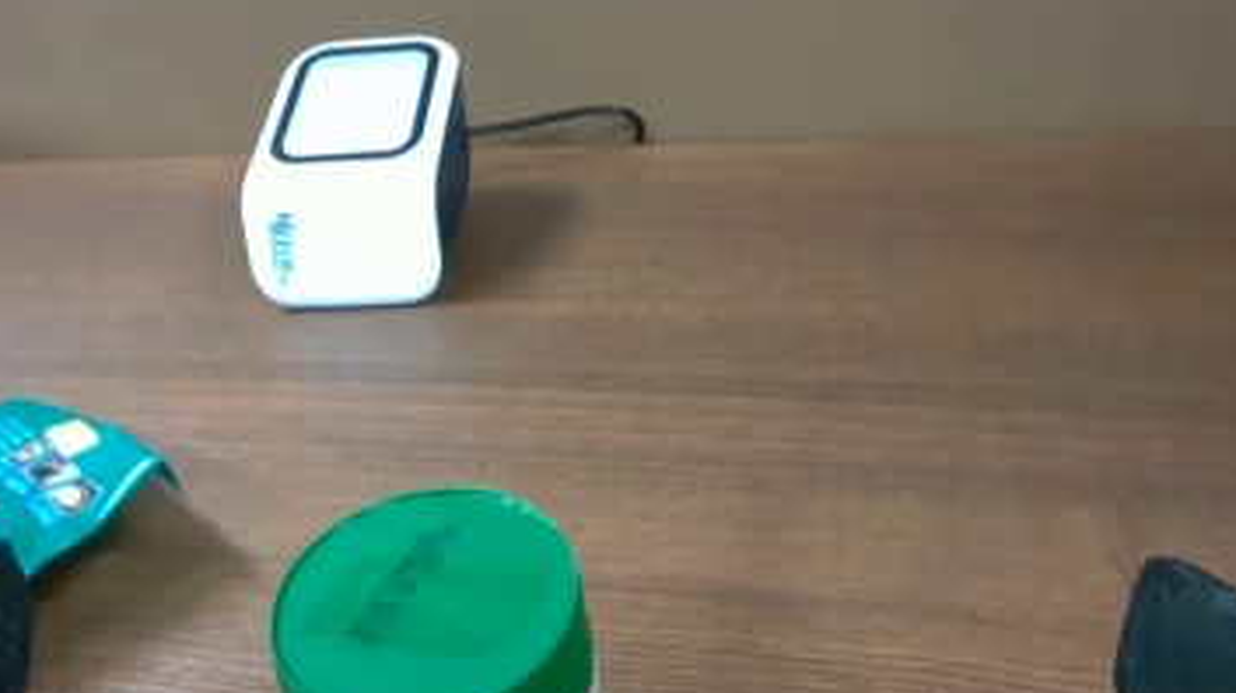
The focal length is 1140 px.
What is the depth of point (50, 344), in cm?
51.9
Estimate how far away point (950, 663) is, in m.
0.306
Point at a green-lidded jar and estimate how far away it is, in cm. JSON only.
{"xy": [432, 631], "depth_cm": 22.6}
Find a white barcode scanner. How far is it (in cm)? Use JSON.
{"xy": [355, 183], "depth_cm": 49.7}
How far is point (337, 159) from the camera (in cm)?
51.0
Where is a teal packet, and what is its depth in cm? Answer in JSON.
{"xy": [19, 477], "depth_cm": 36.9}
